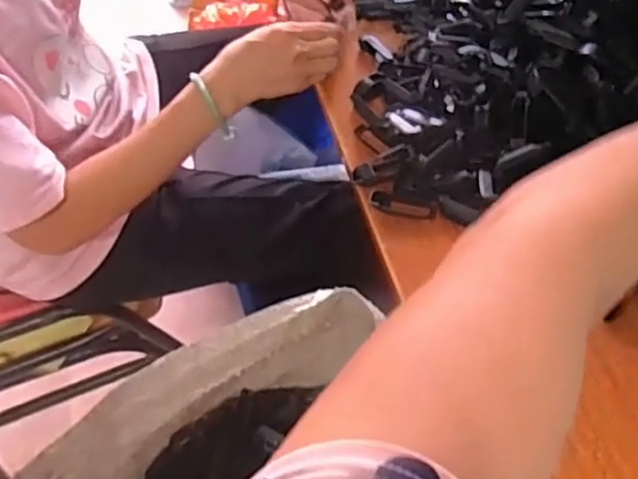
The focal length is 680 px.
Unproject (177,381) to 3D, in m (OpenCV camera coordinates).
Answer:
(-0.096, 0.095, 0.513)

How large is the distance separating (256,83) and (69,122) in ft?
0.668

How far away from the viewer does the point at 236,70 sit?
63.1 centimetres

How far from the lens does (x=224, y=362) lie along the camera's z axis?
20.25 inches

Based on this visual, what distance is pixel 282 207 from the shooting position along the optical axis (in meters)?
0.803

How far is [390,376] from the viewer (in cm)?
22.5

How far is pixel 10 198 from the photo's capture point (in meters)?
0.581

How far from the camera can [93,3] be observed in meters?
1.663

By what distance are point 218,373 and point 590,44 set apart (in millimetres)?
390

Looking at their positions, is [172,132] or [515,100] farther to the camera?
[172,132]

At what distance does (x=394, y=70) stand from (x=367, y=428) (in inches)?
19.23

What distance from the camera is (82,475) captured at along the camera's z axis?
53.7 cm

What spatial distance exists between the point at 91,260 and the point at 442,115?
40.0cm

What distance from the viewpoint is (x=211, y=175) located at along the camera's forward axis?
0.822 m

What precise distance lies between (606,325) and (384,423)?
0.351 metres

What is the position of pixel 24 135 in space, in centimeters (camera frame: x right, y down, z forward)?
(-24.7, -9.2, 60.1)

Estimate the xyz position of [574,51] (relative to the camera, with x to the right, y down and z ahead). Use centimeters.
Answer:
(21.6, -15.8, 53.7)

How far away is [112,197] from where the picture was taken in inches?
25.75

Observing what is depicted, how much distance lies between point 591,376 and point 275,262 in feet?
1.397
